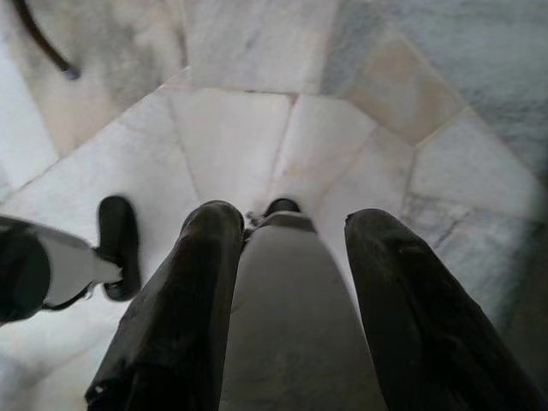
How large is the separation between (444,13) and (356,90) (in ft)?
0.659

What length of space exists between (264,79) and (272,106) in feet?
0.164

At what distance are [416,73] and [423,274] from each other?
630 mm

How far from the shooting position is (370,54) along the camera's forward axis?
601mm

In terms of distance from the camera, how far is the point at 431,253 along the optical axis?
0.071 metres

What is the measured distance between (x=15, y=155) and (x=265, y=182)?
46.6 cm

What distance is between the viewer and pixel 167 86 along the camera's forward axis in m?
0.613

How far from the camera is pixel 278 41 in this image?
0.603 meters

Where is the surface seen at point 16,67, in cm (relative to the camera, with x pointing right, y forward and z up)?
(-46.1, 62.9, 24.0)

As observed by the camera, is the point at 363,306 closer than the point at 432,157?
Yes

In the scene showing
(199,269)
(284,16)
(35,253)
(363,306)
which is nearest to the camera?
(199,269)

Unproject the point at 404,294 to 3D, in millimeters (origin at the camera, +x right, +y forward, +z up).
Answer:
(25, 63, -17)

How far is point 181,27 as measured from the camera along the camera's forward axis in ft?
1.987

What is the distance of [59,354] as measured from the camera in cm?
65.4

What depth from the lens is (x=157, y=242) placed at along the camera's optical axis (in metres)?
0.639

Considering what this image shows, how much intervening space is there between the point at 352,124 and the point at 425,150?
0.140 m

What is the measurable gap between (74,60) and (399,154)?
60.5 cm

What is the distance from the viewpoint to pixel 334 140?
2.011 ft

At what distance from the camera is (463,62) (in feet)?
1.969

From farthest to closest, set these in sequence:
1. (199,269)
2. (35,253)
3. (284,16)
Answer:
(284,16) > (35,253) > (199,269)

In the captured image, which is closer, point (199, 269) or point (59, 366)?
point (199, 269)

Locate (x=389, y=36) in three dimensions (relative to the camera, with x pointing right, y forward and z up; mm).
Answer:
(206, 598, 284)

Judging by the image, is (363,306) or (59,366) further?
(59,366)
